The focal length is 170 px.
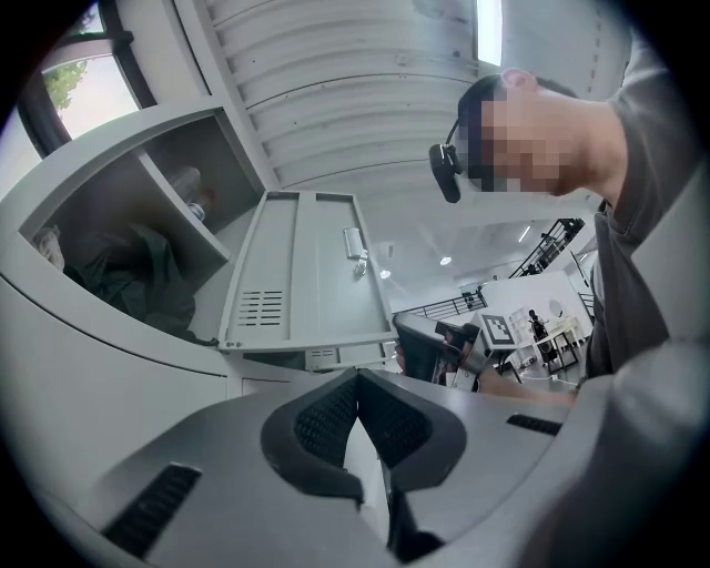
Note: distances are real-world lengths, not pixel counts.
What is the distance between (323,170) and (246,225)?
4.180 ft

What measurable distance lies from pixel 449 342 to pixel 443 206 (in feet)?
6.818

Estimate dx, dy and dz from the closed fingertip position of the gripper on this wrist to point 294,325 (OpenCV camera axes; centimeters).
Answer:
(-9.7, 0.9, 12.6)

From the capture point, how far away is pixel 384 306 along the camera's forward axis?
0.920 ft

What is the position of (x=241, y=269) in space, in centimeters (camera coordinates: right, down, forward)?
(-20.4, -2.6, 26.8)

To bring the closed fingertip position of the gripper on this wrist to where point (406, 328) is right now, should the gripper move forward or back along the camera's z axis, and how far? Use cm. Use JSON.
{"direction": "forward", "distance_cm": 12.4}

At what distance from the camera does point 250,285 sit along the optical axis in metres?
0.263

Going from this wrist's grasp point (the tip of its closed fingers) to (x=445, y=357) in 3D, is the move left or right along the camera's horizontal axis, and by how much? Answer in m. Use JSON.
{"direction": "right", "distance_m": 0.134}

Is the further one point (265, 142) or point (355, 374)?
point (265, 142)

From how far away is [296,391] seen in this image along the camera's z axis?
73 mm

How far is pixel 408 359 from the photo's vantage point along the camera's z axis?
0.847 feet

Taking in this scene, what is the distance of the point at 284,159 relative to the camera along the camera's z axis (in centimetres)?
116.7

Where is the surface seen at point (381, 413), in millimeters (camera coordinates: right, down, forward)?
(14, 71, 78)

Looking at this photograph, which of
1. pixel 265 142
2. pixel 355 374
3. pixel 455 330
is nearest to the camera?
pixel 355 374

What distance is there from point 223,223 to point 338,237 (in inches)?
13.40

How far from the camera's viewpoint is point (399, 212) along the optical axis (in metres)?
1.809

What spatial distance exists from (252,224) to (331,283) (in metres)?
0.234

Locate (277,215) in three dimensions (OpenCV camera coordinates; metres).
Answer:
(-0.189, -0.167, 0.375)

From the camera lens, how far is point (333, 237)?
1.186 ft

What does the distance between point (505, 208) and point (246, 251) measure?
108.67 inches

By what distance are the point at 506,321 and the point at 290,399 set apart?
319mm

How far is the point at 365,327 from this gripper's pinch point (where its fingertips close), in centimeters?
15.0

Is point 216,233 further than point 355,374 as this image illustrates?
Yes

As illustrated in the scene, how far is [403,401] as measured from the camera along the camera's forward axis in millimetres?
65

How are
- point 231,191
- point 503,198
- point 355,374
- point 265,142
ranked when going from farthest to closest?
point 503,198 > point 265,142 > point 231,191 > point 355,374

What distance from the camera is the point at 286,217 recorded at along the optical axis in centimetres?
37.5

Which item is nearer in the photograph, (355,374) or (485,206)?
(355,374)
